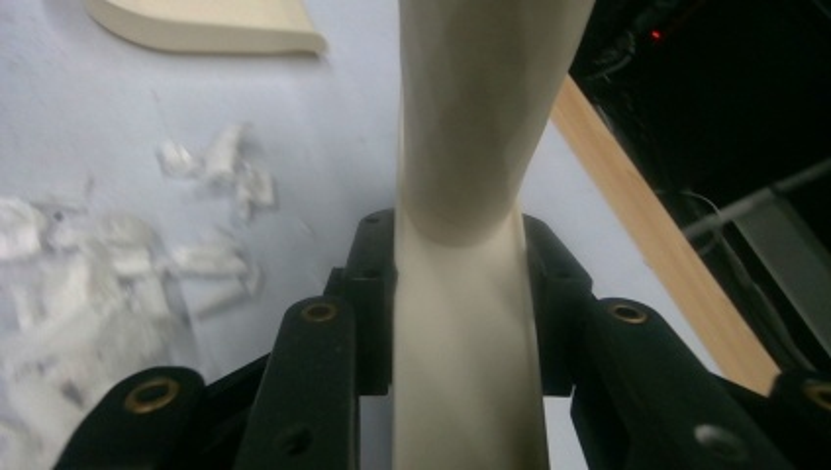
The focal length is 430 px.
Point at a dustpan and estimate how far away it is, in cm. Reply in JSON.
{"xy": [206, 24], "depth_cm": 17.6}
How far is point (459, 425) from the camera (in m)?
0.07
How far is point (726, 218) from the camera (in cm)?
130.7
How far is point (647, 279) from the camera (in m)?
0.26
